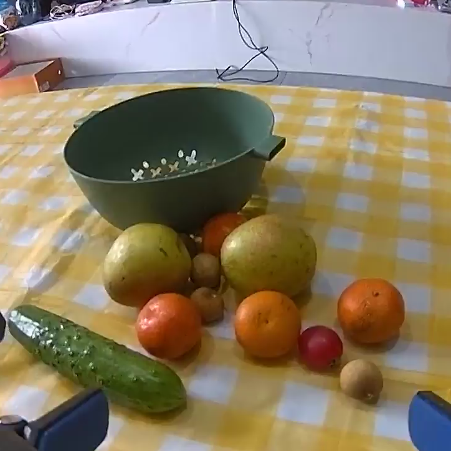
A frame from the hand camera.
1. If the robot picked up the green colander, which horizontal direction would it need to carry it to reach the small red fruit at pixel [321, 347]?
right
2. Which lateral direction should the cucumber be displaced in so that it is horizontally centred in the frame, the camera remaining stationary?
right
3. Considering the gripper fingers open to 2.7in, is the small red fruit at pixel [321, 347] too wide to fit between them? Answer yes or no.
no
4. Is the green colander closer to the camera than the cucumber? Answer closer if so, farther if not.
farther
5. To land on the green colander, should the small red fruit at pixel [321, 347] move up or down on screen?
up
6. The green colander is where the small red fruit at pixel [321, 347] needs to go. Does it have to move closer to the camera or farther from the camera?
farther
